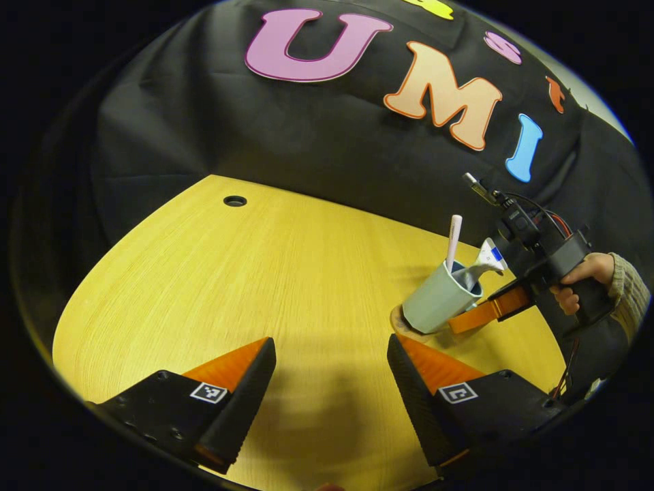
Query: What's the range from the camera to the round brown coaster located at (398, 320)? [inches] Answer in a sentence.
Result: The round brown coaster located at (398, 320) lies at roughly 12.3 in from the camera.
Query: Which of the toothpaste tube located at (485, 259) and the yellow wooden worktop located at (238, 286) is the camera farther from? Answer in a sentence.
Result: Of the toothpaste tube located at (485, 259) and the yellow wooden worktop located at (238, 286), the more distant from the viewpoint is the yellow wooden worktop.
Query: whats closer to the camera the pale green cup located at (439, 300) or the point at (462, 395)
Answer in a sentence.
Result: Of the pale green cup located at (439, 300) and the point at (462, 395), the one in front from the camera's view is the point at (462, 395).
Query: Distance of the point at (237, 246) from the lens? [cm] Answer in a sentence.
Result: Relative to the camera, the point at (237, 246) sits at a depth of 35.9 cm.
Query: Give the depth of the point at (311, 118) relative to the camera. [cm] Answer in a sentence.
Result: The depth of the point at (311, 118) is 43.2 cm.
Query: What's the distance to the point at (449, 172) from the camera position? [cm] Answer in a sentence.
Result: The estimated depth of the point at (449, 172) from the camera is 50.4 cm.
